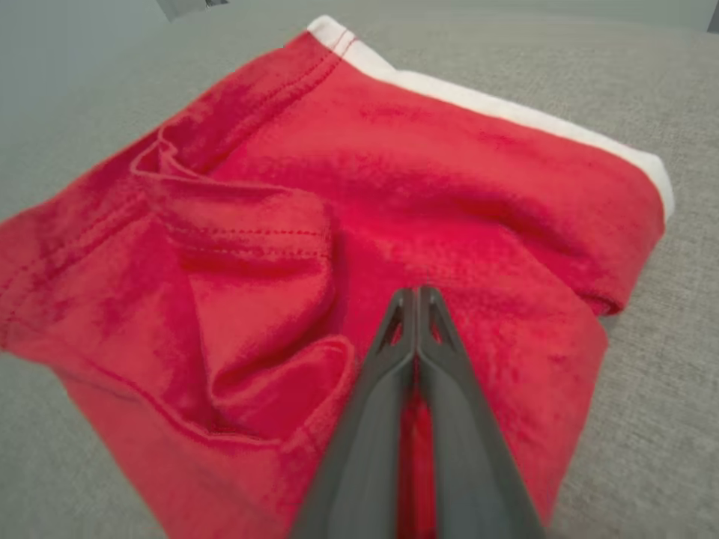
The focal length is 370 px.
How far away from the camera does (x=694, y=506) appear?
0.081 meters

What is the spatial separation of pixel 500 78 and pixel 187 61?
0.274 metres

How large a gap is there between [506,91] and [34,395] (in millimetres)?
273

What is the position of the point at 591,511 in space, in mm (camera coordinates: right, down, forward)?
(60, 64, 88)

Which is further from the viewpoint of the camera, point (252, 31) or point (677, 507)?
point (252, 31)

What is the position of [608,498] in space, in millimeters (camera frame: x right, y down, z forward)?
(65, 61, 88)

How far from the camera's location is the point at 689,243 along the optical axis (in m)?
0.116

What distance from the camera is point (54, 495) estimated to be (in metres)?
0.146

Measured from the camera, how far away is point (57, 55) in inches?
28.91

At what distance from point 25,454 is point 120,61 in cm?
38.9

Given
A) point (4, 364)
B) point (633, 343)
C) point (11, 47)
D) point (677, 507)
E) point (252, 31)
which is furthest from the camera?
point (11, 47)

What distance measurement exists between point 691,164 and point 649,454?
0.119 meters

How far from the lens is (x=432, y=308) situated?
0.089 meters

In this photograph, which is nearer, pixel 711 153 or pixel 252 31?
pixel 711 153

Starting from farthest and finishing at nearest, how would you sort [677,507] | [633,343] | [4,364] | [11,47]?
[11,47]
[4,364]
[633,343]
[677,507]

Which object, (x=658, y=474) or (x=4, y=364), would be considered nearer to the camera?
(x=658, y=474)

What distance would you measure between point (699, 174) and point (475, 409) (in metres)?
0.148

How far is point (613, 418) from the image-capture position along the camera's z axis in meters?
0.097

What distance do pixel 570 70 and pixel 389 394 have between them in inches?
8.49

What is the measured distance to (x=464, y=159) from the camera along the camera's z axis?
10.9 centimetres

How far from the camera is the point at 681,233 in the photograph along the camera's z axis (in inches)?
4.70

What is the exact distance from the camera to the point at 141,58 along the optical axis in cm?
37.8

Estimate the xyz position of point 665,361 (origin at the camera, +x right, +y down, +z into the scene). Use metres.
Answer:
(0.092, 0.028, 0.100)
